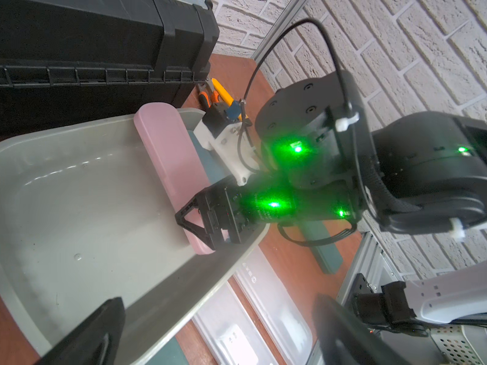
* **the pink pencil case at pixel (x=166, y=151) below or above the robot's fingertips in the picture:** above
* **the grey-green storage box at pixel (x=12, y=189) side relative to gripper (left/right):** left
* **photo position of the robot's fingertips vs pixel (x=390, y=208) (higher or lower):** lower
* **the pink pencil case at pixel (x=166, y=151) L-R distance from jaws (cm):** left 7.8
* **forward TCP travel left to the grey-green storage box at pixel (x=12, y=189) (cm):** 14.3
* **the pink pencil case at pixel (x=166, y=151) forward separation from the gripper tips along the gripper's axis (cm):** 22.2
